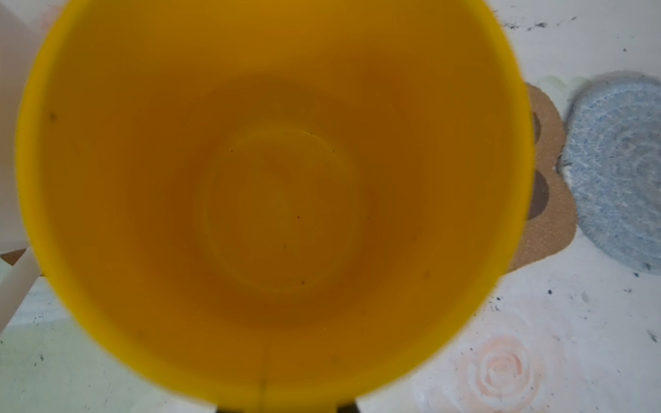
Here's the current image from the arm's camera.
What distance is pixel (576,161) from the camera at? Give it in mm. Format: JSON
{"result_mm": 209}
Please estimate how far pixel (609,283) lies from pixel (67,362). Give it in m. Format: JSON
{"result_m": 0.299}
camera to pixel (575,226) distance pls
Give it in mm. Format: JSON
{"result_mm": 206}
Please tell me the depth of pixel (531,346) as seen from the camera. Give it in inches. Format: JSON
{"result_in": 8.0}
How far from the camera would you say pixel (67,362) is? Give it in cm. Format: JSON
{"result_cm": 16.4}
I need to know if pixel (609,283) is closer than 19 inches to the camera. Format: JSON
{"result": true}
